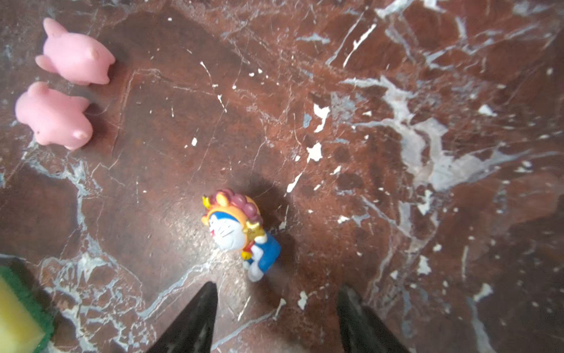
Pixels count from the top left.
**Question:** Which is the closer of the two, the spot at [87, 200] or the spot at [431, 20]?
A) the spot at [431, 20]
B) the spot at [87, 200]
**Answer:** A

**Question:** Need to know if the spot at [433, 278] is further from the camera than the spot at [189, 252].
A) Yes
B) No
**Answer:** B

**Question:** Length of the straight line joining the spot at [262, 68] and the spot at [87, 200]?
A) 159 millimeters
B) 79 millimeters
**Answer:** A

